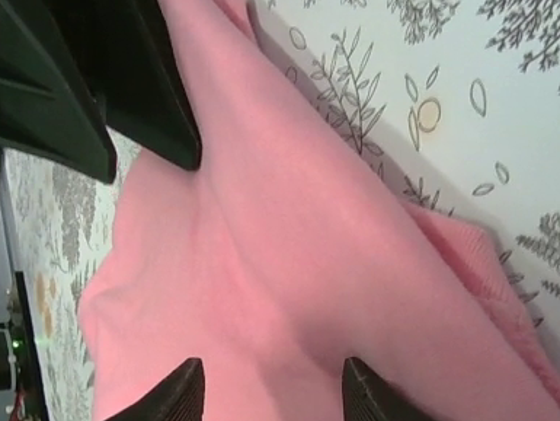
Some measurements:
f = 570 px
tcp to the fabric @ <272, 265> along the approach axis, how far I'd say 2.9cm.
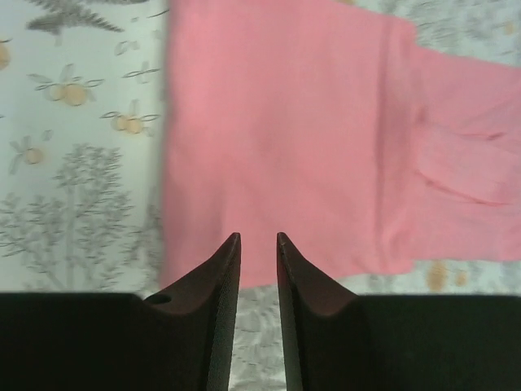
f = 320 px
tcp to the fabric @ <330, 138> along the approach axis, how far I'd say 12.0cm.
